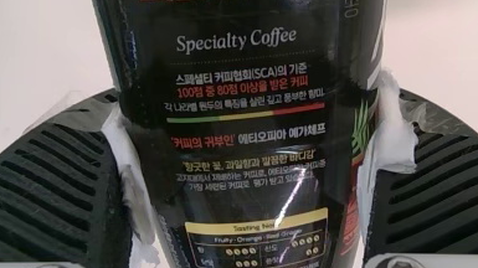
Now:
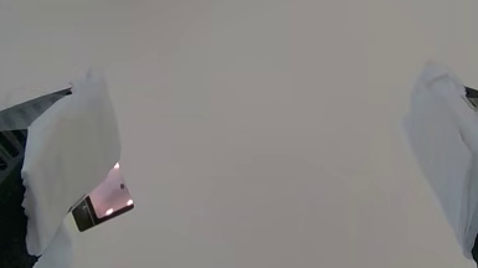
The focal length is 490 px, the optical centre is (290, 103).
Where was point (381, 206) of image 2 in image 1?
out of view
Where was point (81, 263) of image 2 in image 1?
hidden
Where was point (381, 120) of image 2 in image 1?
out of view
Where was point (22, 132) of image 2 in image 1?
on the gripper
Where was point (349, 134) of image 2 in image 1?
out of view
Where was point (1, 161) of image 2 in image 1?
on the gripper
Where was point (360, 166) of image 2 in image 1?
out of view
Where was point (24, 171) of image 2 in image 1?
on the gripper
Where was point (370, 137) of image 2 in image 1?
out of view
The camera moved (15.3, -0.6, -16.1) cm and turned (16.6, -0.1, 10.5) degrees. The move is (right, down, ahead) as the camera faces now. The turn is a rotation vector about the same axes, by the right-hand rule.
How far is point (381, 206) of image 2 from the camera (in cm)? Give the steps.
Same point in image 1: out of view, so can't triangulate
Depth: about 35.3 cm
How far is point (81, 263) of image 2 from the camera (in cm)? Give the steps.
Same point in image 1: hidden, so can't triangulate
Depth: about 42.4 cm
